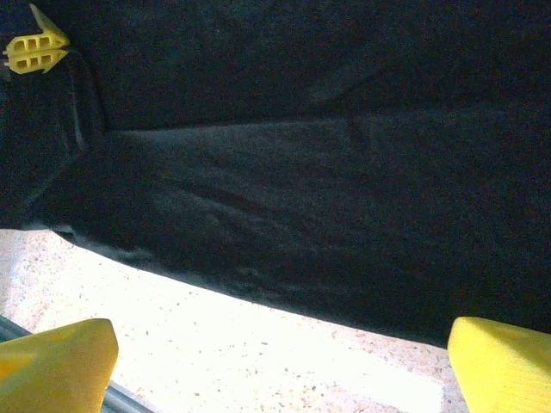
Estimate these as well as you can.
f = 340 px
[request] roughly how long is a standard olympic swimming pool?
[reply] 50 metres
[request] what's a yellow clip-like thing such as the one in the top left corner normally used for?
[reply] something like that is normally used to grip or hold onto things.
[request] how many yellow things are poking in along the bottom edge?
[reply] two
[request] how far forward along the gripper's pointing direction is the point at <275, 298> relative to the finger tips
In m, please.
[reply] 0.13
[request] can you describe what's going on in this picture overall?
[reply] a large piece of dark, nearly black fabric covers most of the view, with a few creases and folds in it. below it is a pale speckled surface, and yellow gripper fingertips poke in at the bottom corners. there's also a yellow clip-like thing holding or touching the fabric at the top left.
